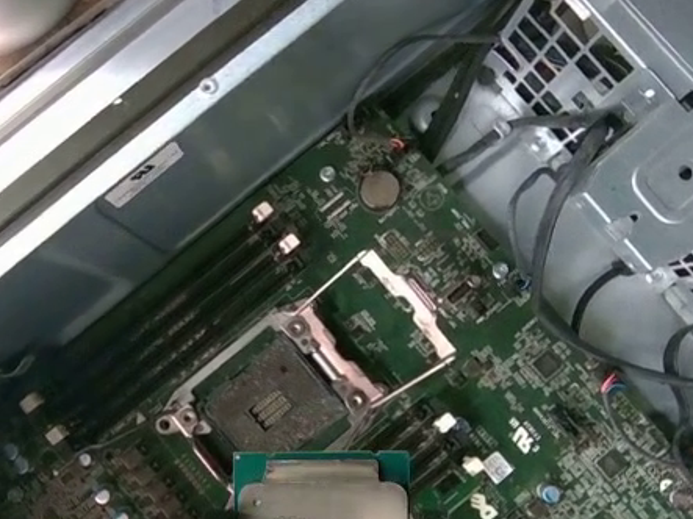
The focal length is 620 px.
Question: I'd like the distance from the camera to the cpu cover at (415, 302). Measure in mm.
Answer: approx. 320 mm

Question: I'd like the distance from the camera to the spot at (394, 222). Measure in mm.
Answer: approx. 326 mm

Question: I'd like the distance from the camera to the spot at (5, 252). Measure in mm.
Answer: approx. 163 mm

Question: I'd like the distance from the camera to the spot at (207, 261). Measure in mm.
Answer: approx. 315 mm

